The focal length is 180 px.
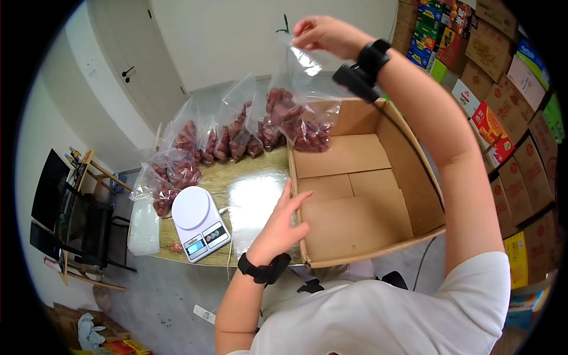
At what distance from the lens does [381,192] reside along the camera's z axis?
495 mm

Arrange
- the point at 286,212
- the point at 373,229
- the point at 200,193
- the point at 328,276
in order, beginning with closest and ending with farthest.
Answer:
the point at 286,212
the point at 373,229
the point at 200,193
the point at 328,276

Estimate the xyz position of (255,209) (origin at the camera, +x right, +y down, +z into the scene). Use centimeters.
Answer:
(-10.0, 6.6, 47.5)

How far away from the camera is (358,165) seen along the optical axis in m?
0.54

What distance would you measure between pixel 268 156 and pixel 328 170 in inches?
7.80

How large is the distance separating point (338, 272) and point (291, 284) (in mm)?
171

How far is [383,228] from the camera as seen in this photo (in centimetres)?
44.3

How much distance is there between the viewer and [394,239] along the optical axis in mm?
431

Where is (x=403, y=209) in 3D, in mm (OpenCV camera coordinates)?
(323, 73, 461)

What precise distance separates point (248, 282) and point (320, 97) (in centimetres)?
48.6

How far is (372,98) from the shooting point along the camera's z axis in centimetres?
22.6

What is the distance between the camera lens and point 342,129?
0.58 metres

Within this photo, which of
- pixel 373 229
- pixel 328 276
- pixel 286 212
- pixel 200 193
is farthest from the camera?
pixel 328 276

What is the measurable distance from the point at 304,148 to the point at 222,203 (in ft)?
0.99

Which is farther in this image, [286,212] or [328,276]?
[328,276]

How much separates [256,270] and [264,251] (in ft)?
0.12

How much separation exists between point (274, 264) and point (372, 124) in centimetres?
53.9

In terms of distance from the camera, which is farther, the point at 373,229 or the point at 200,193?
the point at 200,193

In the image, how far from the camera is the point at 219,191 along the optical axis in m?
0.54

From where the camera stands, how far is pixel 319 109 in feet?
1.62

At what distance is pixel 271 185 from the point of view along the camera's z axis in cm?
50.6

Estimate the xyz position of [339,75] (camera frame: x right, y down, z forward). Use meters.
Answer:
(0.067, -0.159, 0.225)
